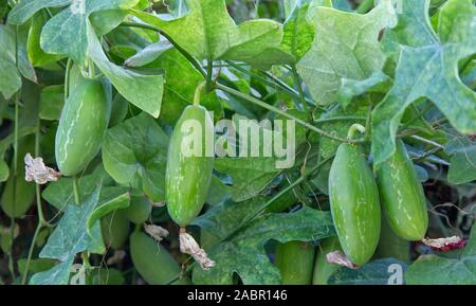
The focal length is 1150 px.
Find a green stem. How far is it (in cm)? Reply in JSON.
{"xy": [38, 209], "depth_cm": 57.3}
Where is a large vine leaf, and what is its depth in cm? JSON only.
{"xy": [254, 243], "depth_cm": 53.3}
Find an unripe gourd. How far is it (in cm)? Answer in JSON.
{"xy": [354, 203], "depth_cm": 46.3}
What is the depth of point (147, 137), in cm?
54.0
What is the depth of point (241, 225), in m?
0.538
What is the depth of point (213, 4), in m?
0.472
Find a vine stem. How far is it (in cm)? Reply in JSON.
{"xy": [15, 160], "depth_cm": 57.9}
